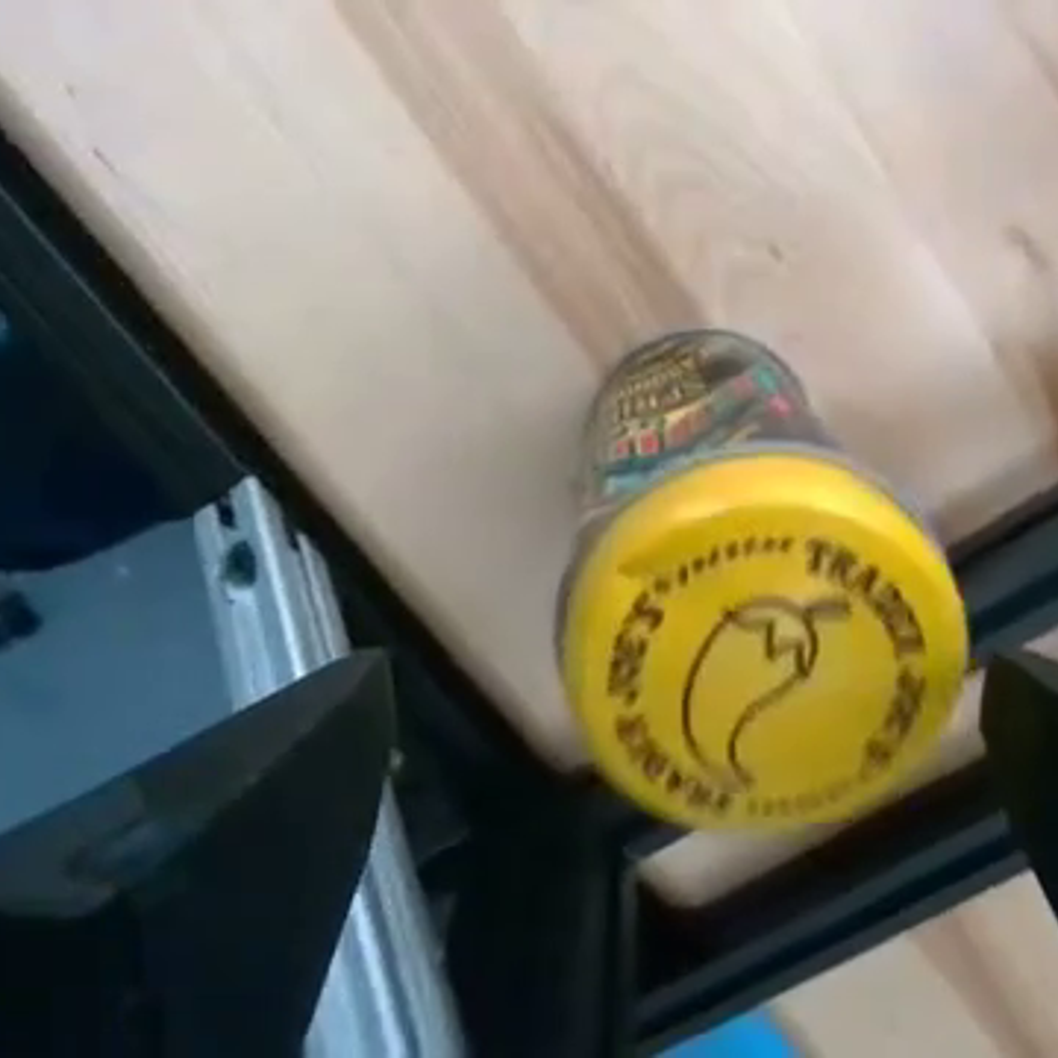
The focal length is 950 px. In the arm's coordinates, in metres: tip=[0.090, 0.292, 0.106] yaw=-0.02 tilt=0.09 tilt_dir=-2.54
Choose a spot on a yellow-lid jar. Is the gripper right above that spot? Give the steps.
Yellow-lid jar: pixel (765, 662)
Spot straight below the gripper: (707, 671)
Gap right in the image: about 0.007 m
Gap up in the image: about 0.002 m
Image right, in the arm's axes = (cos(yaw), sin(yaw)) = (cos(-0.02), sin(-0.02)) = (1.000, -0.020)
Image up, in the arm's axes = (-sin(yaw), cos(yaw)) = (0.020, 1.000)
Move = gap right * image right + gap up * image up = 0.007 * (1.000, -0.020) + 0.002 * (0.020, 1.000) = (0.007, 0.002) m
Goal = tip + move = (0.090, 0.292) + (0.007, 0.002) = (0.097, 0.294) m
Distance to move = sqrt(0.007^2 + 0.002^2) = 0.007 m
Lined up (within 0.02 m)? 0.007 < 0.02, so yes
